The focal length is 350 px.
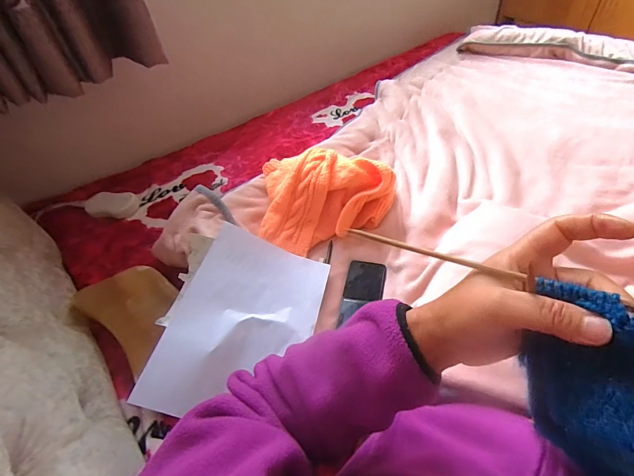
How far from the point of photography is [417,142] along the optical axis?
91.0 cm

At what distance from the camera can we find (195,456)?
0.857ft

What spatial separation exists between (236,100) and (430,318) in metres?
1.255

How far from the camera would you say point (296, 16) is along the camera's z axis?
4.007ft

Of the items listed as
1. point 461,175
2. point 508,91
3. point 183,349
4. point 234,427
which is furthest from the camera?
point 508,91

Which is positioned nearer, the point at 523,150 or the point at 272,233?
the point at 272,233

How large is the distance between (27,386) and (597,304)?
536 millimetres

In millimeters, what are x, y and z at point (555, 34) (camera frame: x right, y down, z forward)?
(836, -712, 1112)

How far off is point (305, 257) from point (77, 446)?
40.3 centimetres

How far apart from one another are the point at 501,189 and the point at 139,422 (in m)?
0.791

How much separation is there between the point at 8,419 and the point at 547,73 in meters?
1.457

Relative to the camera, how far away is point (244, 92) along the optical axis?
1.288 m

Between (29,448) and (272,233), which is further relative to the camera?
(272,233)

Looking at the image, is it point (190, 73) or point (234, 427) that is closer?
point (234, 427)

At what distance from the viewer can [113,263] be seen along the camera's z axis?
2.501ft

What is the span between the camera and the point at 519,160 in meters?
0.828

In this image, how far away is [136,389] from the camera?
459 millimetres

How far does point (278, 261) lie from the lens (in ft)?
2.104

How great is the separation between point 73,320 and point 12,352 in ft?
0.751

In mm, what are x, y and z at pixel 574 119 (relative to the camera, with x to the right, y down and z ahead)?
(721, -332, 896)

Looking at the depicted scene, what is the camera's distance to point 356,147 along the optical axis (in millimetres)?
876

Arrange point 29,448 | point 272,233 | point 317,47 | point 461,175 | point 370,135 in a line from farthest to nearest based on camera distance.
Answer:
point 317,47, point 370,135, point 461,175, point 272,233, point 29,448

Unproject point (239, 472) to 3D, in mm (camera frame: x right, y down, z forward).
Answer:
(-47, 145, 231)
